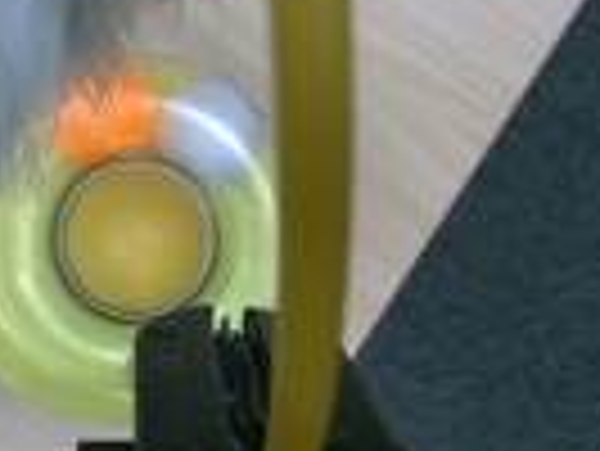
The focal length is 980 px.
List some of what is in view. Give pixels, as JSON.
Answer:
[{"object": "orange ball", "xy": [106, 128]}, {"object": "thin yellow rod", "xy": [313, 128]}]

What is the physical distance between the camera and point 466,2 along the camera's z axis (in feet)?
1.113

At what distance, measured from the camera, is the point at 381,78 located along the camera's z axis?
33.5cm

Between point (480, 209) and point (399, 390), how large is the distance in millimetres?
210

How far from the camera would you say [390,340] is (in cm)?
107.5

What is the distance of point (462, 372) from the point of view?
1101 mm

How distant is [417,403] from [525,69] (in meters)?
0.788

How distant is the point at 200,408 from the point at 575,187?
105.3cm

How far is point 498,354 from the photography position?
1109mm

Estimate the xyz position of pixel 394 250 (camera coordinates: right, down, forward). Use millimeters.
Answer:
(31, 9, 345)

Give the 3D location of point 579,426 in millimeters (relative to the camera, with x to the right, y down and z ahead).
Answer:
(309, 228, 1145)

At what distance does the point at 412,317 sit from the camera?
1077 mm

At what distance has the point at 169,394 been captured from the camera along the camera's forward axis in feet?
0.308

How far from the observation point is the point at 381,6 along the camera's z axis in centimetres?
33.2

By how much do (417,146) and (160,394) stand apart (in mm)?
256
